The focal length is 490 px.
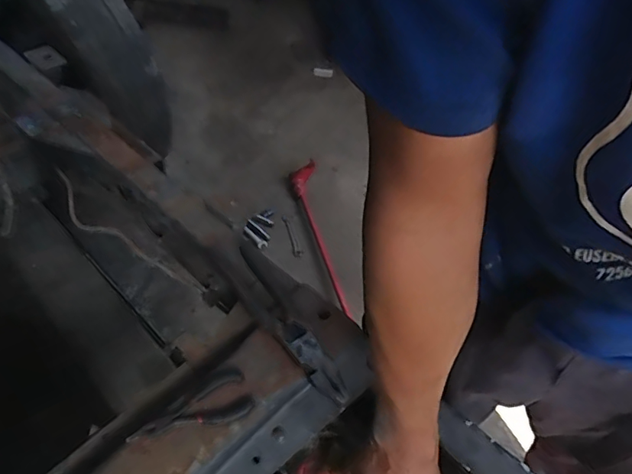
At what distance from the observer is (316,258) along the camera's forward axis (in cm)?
146.8

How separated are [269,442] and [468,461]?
19.9 cm

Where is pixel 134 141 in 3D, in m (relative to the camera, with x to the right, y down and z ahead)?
(-0.331, -0.173, 0.873)

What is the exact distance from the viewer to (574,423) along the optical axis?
0.585m

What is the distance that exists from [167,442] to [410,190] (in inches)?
12.89

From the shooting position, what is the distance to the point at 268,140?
1.777m

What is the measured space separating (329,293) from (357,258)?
0.473 ft

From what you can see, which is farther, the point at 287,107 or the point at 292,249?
the point at 287,107

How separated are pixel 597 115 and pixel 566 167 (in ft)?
0.145

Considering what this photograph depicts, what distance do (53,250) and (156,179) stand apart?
23.56 inches

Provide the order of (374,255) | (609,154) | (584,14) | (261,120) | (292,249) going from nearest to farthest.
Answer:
1. (584,14)
2. (609,154)
3. (374,255)
4. (292,249)
5. (261,120)

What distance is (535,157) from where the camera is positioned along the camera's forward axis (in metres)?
0.276

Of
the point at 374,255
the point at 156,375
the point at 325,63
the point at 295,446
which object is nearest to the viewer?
the point at 374,255

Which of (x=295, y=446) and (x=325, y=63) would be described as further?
(x=325, y=63)

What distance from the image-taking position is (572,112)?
0.768 feet

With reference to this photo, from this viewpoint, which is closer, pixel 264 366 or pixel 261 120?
pixel 264 366

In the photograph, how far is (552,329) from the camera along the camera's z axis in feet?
1.470

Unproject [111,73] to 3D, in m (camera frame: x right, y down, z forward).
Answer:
(-0.425, -0.339, 0.991)

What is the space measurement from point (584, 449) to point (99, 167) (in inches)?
30.53

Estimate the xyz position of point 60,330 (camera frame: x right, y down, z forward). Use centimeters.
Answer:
(-50.8, 18.6, 94.7)

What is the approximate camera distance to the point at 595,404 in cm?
54.8

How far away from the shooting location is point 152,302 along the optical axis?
1.331 metres

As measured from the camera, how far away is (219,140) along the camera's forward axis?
5.669ft
